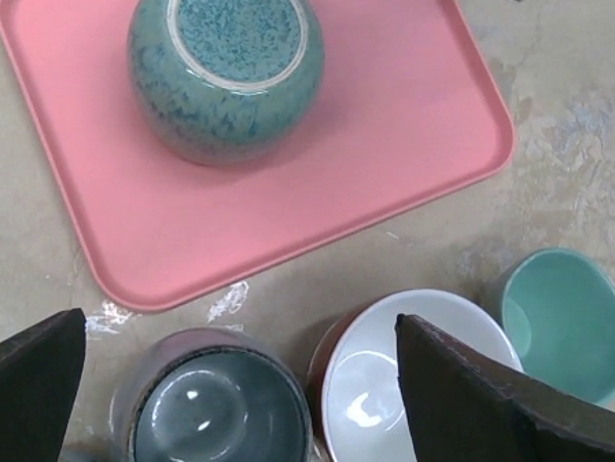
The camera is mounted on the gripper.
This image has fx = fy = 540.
Side of the pink tray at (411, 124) with respect to the end effector: left or right?
Answer:
The pink tray? right.
Camera-to-pink tray range? (in centimetres)
Answer:
Looks like 37.6 cm.
gap between jaw tips and the teal cup at (556, 305)? (in centimetres)
Answer:
28.0 cm from the fingertips.
